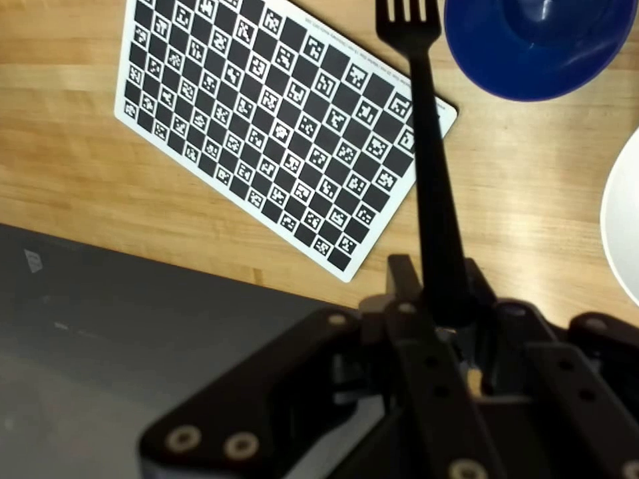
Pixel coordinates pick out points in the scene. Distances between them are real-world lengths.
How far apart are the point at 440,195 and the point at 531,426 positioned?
85 millimetres

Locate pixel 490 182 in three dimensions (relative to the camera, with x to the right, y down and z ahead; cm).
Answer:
(12.8, -4.3, 35.8)

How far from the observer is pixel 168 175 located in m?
0.537

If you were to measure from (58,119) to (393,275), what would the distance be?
560 mm

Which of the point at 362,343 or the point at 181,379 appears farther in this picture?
the point at 181,379

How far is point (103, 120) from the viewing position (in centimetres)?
54.8

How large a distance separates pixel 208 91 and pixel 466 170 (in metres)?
0.242

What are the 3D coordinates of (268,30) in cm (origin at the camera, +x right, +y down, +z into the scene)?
(-4.0, -16.5, 39.0)

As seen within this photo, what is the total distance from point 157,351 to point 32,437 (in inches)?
8.66

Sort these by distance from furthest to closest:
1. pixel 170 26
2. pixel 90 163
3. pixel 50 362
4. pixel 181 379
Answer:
pixel 50 362 → pixel 181 379 → pixel 90 163 → pixel 170 26

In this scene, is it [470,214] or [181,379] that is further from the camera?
[181,379]

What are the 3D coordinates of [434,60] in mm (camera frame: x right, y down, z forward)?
(81, -126, 339)

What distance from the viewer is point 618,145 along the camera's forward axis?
1.003 ft

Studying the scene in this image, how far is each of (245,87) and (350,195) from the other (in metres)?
0.129

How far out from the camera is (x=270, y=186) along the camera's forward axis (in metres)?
0.465

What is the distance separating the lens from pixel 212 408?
9.1cm

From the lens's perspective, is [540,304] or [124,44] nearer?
[540,304]

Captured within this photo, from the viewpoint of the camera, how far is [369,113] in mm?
378

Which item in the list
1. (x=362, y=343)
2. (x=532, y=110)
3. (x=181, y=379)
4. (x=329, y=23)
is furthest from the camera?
(x=181, y=379)

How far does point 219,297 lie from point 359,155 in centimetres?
32.1

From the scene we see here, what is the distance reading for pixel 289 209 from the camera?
0.467 m

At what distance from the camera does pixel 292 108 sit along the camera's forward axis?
412mm

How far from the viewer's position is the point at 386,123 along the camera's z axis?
37.4cm
